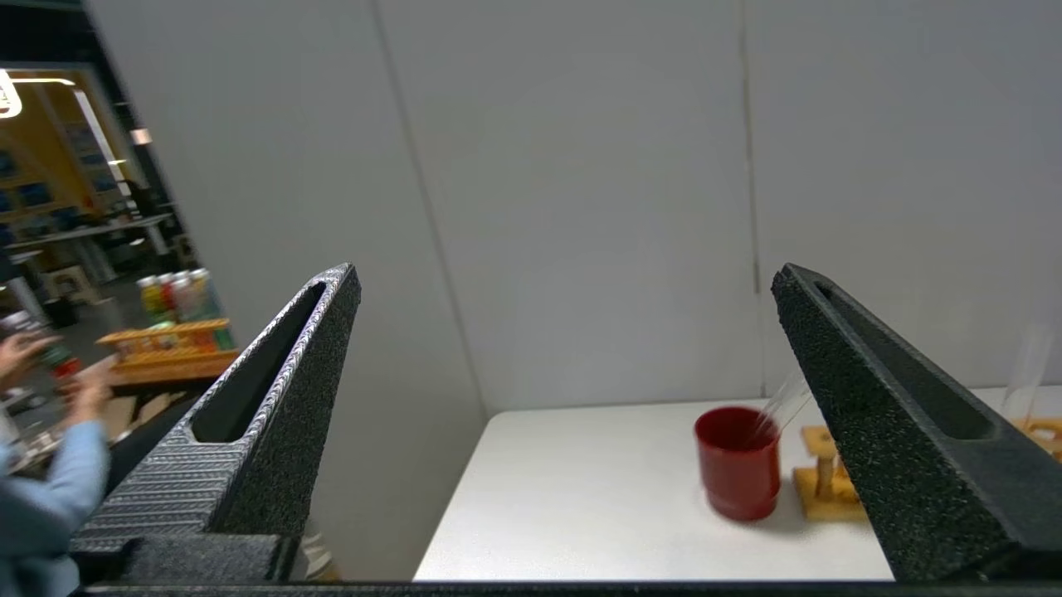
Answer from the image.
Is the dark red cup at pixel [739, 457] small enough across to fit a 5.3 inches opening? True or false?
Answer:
true
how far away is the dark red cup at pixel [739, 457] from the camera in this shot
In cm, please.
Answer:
49.9
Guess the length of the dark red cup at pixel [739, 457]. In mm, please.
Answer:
111
